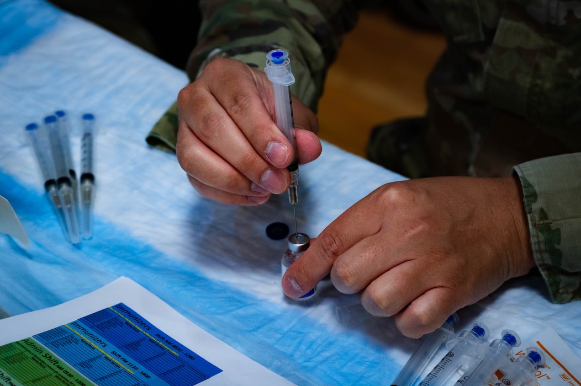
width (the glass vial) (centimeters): 1.5
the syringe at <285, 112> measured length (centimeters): 10.0
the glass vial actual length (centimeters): 3.9
